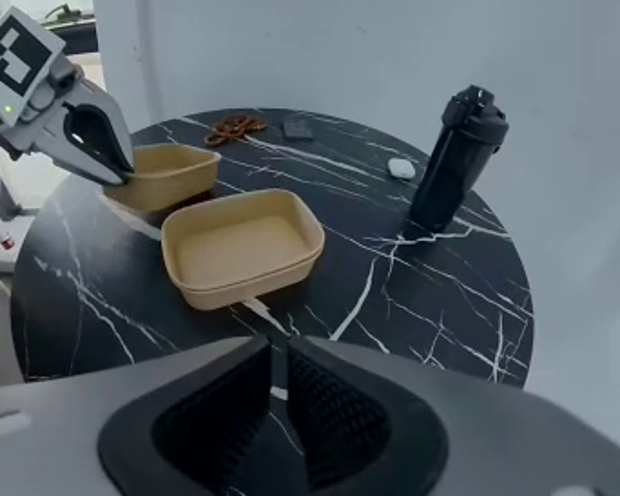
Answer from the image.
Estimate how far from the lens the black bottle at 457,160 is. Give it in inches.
13.4 inches

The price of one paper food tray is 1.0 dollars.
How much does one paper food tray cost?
1.0 dollars

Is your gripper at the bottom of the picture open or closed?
It looks closed, or nearly so, with its two black fingertips almost touching.

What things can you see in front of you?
I can see a round black marbled table with two tan containers, a dark bottle, a small white object, a brown looped object and a flat dark square on it, plus another gripper on the left.

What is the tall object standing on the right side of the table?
A black bottle with a lid

